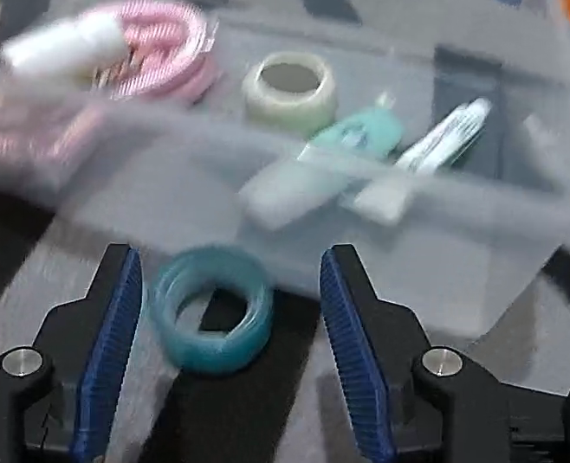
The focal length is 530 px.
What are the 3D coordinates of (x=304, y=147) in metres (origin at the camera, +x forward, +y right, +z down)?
(0.128, 0.005, -0.020)

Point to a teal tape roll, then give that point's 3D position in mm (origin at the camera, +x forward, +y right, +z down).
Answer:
(211, 309), at (180, -24, 27)

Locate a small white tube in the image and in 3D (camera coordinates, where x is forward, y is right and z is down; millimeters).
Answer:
[428,153], at (204, 57, -29)

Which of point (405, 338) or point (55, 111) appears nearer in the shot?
point (405, 338)

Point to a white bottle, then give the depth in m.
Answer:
(64, 49), 0.181 m

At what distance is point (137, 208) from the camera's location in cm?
17.4

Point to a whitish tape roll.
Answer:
[291,91]

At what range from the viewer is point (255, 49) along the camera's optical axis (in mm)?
265

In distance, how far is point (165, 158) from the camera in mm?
146

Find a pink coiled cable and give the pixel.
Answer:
(168, 54)

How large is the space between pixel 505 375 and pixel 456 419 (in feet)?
0.358

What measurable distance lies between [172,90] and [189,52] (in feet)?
0.065

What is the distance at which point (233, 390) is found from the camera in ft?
0.536

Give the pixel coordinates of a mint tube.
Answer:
(324,157)

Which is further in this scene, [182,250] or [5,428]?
[182,250]

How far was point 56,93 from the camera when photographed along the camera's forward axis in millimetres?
137

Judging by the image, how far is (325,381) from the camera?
0.166 m

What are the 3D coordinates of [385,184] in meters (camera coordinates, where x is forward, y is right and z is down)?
(0.126, 0.024, -0.011)

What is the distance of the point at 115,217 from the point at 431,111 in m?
0.151

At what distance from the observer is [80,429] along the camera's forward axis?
0.237 ft

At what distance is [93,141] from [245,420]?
0.096 meters

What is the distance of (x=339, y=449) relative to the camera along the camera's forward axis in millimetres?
152

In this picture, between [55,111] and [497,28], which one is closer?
[55,111]
